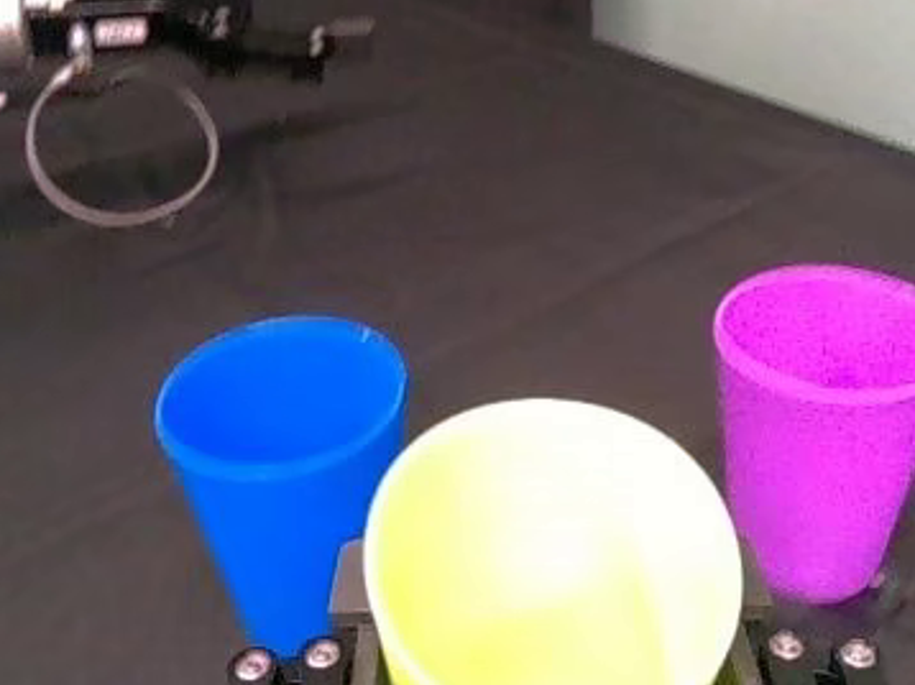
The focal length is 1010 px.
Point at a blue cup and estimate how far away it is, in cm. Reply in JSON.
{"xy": [279, 417], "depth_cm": 29.4}
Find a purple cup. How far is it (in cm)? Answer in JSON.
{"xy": [837, 356], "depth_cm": 30.7}
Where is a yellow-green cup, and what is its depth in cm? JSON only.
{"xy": [553, 566], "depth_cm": 18.1}
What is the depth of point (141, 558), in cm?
32.1
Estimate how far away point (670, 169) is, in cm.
54.5
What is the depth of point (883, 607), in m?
0.290
